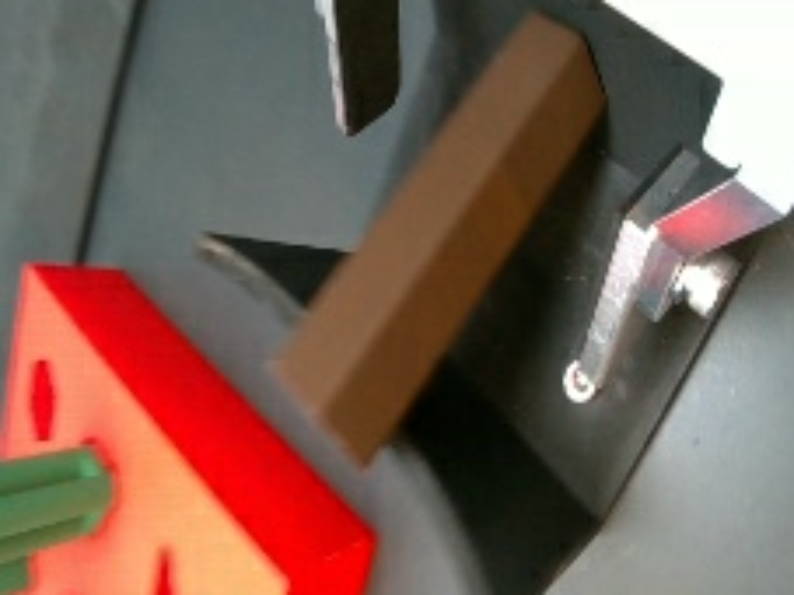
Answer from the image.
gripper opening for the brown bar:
2.9 cm
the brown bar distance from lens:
12.4 cm
